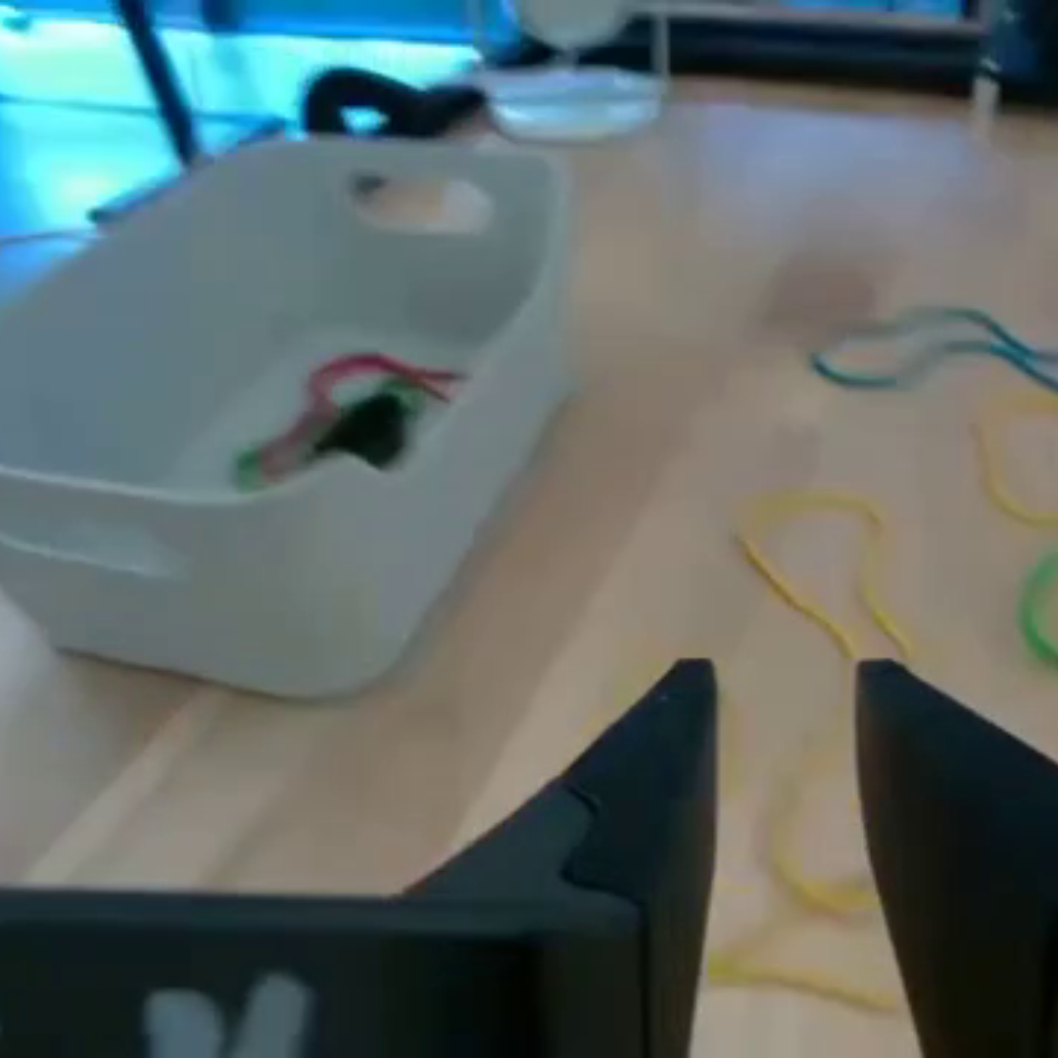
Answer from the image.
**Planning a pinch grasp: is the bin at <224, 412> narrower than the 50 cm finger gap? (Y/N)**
Y

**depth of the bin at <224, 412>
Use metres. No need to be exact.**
approximately 0.36 m

